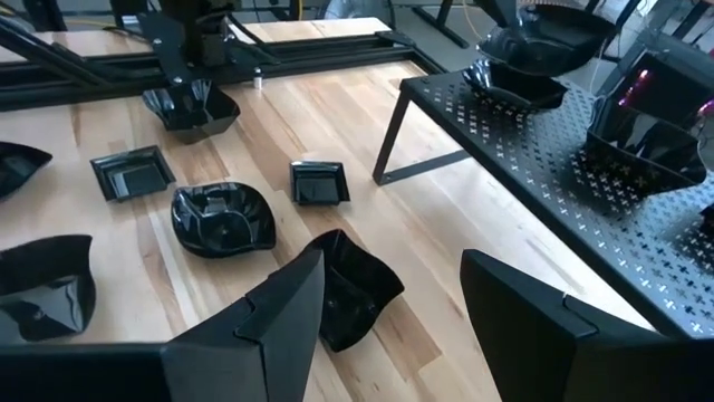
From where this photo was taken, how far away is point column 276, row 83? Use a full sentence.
From where the picture was taken, point column 276, row 83 is about 54.5 centimetres away.
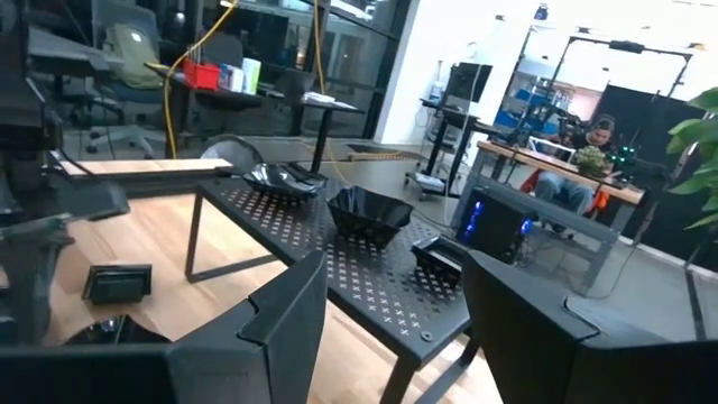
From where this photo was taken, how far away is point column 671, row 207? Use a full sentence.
From where the picture was taken, point column 671, row 207 is about 381.1 centimetres away.
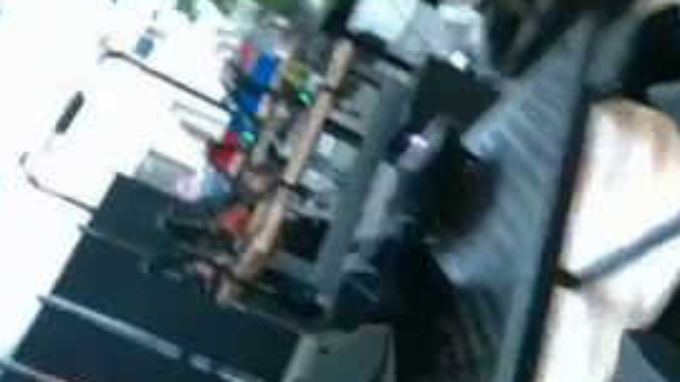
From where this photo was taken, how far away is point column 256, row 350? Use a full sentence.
From where the picture was taken, point column 256, row 350 is about 441.7 centimetres away.
